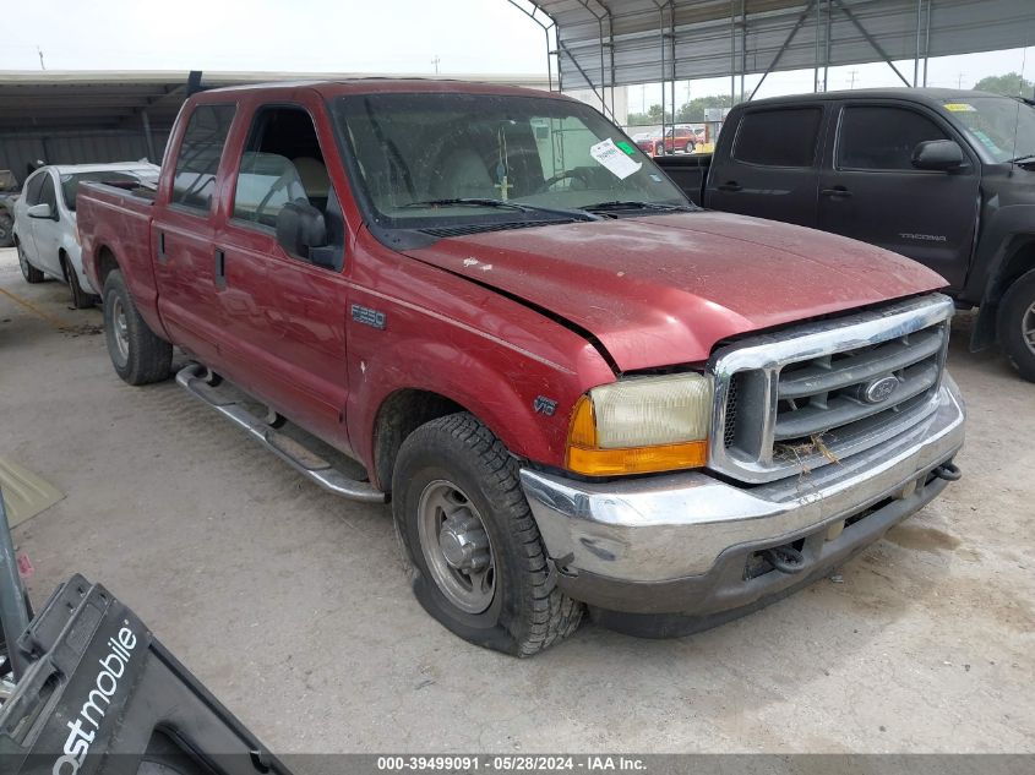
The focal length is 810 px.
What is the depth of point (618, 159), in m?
4.05
